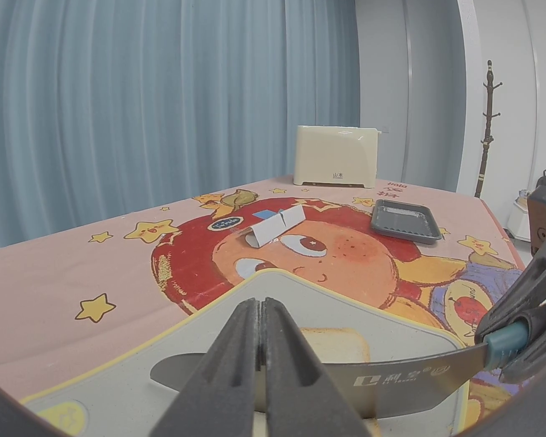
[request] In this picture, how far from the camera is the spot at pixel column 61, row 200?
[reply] approx. 56.3 centimeters
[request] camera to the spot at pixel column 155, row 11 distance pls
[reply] approx. 55.8 centimeters
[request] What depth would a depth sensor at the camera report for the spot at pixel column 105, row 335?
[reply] approx. 12.9 centimeters
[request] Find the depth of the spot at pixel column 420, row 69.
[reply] approx. 192.7 centimeters
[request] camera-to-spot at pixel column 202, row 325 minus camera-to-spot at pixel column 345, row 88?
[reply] approx. -191.5 centimeters
